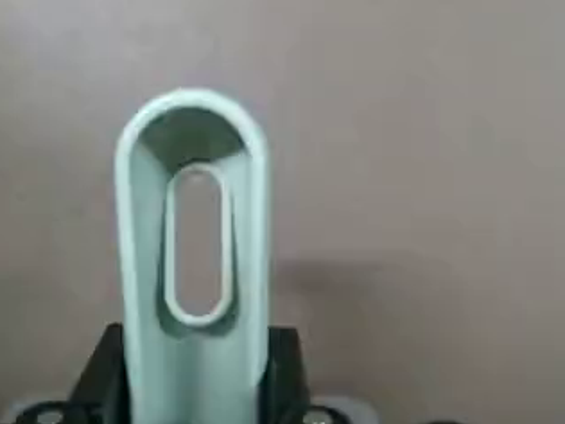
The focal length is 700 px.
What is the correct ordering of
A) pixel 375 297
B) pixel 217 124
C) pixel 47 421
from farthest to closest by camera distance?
pixel 375 297, pixel 217 124, pixel 47 421

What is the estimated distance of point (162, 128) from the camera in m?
0.137

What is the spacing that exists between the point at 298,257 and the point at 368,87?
65 mm

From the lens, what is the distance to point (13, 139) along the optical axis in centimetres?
24.4

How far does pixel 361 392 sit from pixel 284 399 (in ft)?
0.394

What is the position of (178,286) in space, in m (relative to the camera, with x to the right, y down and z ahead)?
(-0.035, 0.024, 0.235)

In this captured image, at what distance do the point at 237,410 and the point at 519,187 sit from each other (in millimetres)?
139

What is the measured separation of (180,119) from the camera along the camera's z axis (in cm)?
13.7

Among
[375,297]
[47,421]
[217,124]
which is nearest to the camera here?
[47,421]

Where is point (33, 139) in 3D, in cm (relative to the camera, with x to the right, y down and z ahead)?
(-9.0, -2.6, 24.4)

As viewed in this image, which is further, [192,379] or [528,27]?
[528,27]

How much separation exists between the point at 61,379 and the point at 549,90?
0.636ft

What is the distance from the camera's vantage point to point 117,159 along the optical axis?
134mm

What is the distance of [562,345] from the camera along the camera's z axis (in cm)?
23.6

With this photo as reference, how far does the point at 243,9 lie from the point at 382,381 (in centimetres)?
13.7

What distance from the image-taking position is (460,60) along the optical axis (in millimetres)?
246

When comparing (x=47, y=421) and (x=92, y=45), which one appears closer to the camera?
(x=47, y=421)

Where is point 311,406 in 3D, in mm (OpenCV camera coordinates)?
(4, 31, 116)

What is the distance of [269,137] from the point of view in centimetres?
24.4

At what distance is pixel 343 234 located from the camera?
240 millimetres

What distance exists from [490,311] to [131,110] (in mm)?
140

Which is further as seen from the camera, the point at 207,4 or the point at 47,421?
the point at 207,4

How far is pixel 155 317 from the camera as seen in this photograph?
142 mm
